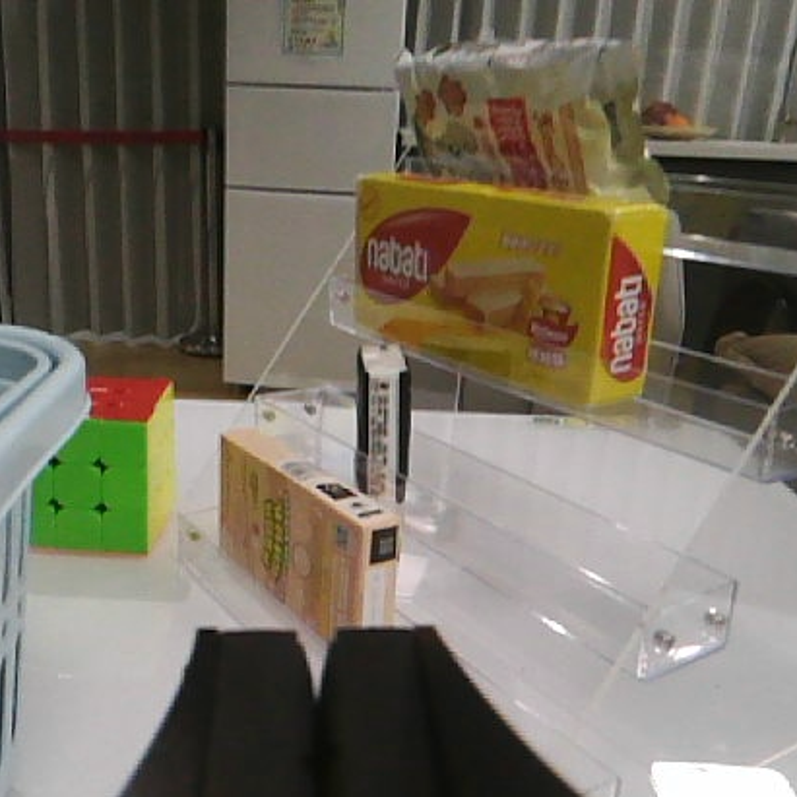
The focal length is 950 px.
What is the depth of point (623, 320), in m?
0.445
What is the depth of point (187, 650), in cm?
51.5
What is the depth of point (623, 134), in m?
0.477
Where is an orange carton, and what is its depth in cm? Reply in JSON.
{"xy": [524, 286], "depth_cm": 47.1}
